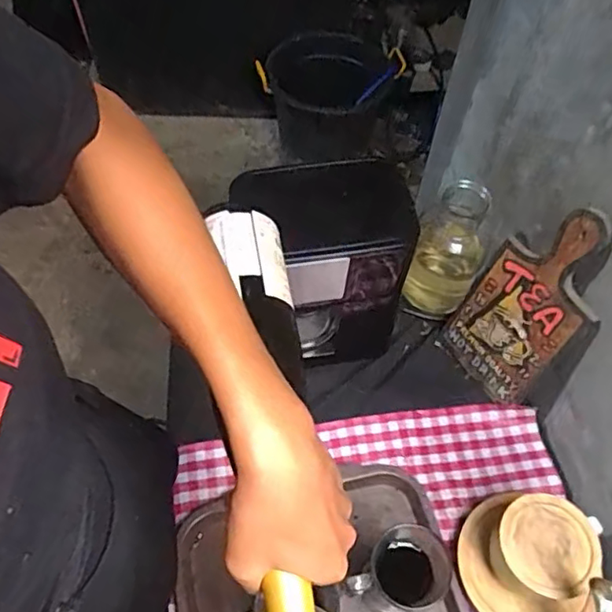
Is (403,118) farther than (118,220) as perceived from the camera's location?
Yes

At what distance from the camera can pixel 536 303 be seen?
714 mm

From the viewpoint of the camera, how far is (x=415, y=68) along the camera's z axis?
2.41m

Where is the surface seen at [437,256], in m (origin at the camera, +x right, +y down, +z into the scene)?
(0.186, -0.069, 0.836)

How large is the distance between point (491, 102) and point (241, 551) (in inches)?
30.43

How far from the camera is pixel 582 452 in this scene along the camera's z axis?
724 mm

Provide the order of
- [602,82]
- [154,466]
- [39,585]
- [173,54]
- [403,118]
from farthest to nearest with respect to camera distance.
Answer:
[403,118], [173,54], [602,82], [154,466], [39,585]

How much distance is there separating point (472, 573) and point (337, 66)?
1764 mm

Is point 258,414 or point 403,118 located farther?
point 403,118

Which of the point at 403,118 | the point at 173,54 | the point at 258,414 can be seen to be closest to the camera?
the point at 258,414

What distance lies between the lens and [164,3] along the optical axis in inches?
72.96

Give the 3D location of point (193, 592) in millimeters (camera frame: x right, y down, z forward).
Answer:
(-127, 322, 662)

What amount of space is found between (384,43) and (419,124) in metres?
0.58

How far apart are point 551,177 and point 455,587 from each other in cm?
50.5

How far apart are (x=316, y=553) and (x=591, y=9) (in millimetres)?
639

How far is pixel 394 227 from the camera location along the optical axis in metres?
0.64

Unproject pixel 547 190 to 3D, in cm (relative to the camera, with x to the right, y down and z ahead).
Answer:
(30.7, -14.6, 75.1)

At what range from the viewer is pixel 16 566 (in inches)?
13.22

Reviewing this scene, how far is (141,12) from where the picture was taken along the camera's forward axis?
6.211 ft

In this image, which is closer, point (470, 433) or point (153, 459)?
point (153, 459)

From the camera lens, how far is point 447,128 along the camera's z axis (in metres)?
0.99

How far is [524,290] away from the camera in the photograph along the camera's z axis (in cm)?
72.2

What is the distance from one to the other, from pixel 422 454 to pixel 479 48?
1.926ft
